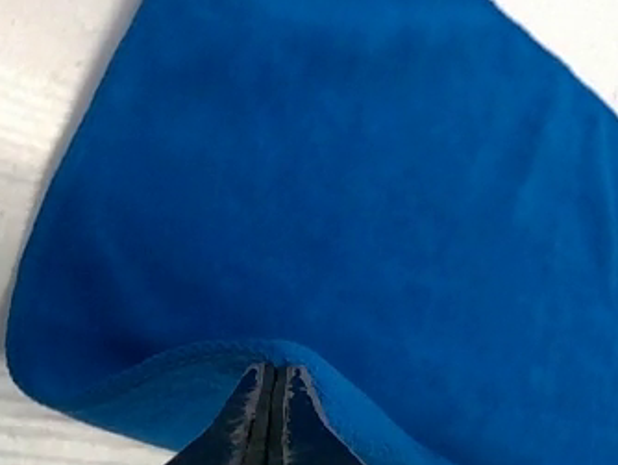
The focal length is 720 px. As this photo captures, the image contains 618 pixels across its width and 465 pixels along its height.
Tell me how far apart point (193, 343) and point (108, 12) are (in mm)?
106

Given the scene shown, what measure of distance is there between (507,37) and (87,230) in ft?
0.677

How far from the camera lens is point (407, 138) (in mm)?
286

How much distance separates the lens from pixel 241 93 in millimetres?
241

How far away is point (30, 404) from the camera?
0.209 m

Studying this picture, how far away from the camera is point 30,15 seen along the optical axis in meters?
0.202

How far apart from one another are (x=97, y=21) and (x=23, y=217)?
2.41 inches

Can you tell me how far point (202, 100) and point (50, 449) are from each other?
117 millimetres

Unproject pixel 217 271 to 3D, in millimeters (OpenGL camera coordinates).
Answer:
(-30, -13, -239)

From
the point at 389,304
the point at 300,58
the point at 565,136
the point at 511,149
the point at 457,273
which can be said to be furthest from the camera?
the point at 565,136

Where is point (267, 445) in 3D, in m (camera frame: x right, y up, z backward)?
(-0.006, -0.030, -0.100)

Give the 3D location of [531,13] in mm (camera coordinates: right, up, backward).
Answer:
(103, 100, -333)

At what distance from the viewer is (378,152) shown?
0.910ft

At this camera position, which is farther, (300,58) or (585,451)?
(585,451)

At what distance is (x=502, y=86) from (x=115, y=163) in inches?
7.18

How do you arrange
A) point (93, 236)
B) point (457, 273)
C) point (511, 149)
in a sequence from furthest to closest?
point (511, 149)
point (457, 273)
point (93, 236)

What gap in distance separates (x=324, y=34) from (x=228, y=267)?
0.297 ft

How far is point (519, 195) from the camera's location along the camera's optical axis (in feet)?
1.088

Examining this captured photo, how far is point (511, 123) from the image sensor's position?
32.5cm

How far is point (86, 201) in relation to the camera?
213 millimetres

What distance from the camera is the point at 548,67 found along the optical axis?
1.119ft

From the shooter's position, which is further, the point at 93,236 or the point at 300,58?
the point at 300,58
